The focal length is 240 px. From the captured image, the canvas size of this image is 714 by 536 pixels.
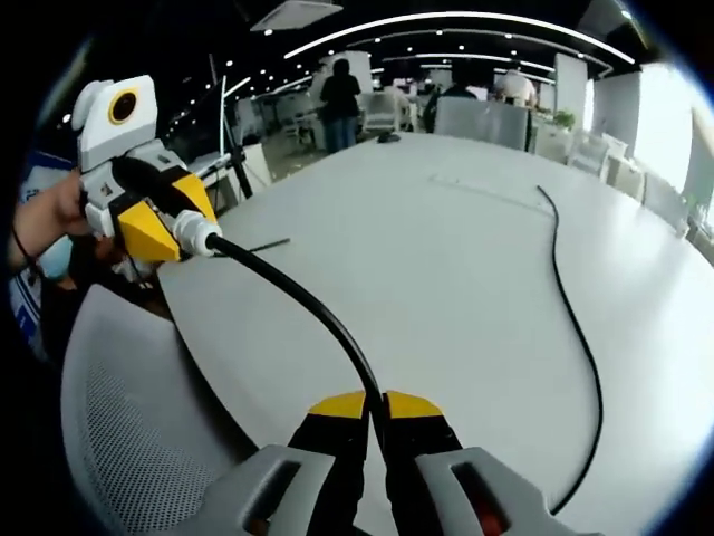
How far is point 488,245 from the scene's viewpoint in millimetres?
327

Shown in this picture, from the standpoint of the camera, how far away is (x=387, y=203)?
45.4 centimetres

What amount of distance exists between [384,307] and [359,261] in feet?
0.295

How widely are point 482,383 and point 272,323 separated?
0.244 meters

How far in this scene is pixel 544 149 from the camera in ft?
6.872

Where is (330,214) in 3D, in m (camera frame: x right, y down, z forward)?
(-0.072, -0.123, 0.448)

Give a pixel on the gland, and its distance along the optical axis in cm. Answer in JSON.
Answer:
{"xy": [198, 235], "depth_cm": 9.3}

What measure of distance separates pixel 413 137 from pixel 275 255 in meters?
0.889

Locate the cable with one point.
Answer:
(302, 303)

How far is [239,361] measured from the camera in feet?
0.770

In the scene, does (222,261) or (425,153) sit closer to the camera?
(222,261)

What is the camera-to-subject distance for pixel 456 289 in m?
0.274

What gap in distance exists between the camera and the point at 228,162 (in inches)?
20.45

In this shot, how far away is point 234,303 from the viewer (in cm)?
30.4

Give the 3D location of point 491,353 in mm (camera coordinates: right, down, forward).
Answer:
(126, 77, 207)

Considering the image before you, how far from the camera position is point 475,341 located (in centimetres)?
22.1

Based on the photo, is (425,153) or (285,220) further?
(425,153)

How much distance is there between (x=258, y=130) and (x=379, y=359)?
216.77 inches

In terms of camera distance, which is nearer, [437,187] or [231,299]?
[231,299]
